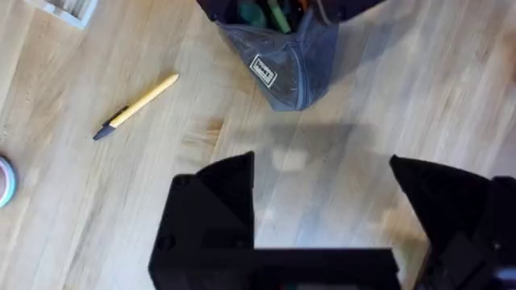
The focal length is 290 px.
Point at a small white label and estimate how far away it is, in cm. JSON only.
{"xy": [266, 73], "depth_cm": 33.4}
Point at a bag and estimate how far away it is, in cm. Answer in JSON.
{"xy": [287, 60], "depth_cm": 29.5}
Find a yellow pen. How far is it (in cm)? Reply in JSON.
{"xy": [130, 109], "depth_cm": 39.9}
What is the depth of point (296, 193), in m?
0.374
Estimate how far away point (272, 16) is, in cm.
35.0
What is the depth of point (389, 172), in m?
0.362
